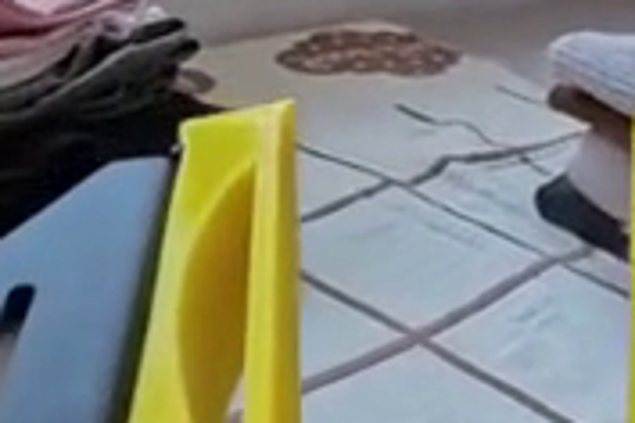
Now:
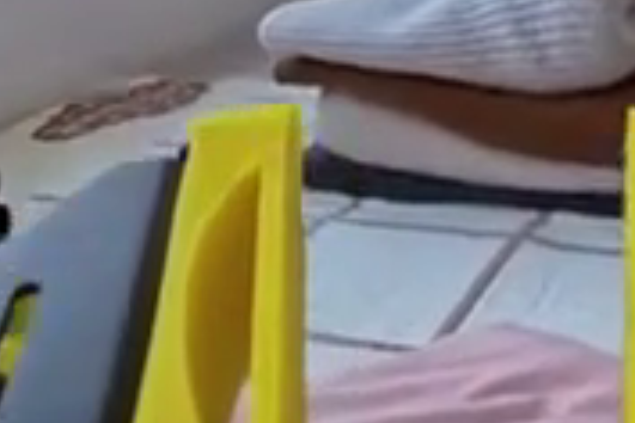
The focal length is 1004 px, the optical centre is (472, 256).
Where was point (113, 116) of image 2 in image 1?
[357, 62]
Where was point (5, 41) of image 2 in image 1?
out of view
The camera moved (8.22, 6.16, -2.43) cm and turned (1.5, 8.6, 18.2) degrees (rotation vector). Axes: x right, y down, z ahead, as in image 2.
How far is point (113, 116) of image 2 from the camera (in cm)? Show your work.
Same point in image 1: (357, 62)
Lens distortion: too large to triangulate
Depth ~ 140.8 cm
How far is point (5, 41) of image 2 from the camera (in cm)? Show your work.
Same point in image 1: out of view, so can't triangulate
Depth ~ 145.1 cm
